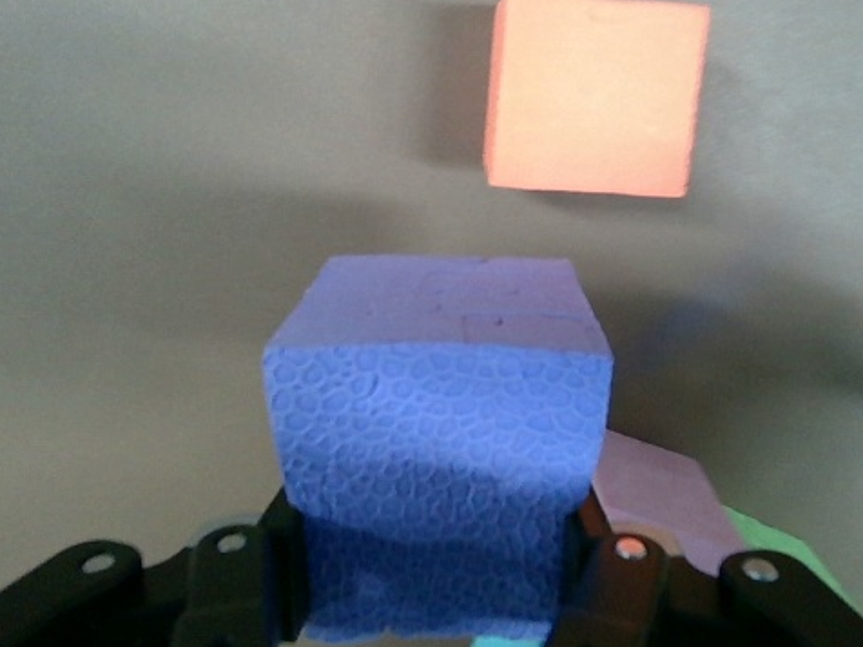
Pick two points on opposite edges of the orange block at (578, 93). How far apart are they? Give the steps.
Physical size ~ 6.5 cm
Endpoints: (490, 85), (696, 104)
Size in the image = sqrt((696 - 490)**2 + (104 - 85)**2) = 207 px
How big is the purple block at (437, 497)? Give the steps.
Physical size ~ 7.4 cm
Endpoints: (437, 258), (437, 633)
Size in the image = 633 - 258 = 375 px
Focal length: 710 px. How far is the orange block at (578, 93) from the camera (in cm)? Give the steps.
Depth = focal length * physical size / size in the image = 710 * 6.5 / 207 = 22.3 cm
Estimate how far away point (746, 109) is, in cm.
28.0
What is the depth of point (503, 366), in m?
0.12
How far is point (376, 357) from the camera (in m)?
0.12
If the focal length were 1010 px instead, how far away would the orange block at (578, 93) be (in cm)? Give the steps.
Depth = focal length * physical size / size in the image = 1010 * 6.5 / 207 = 31.7 cm
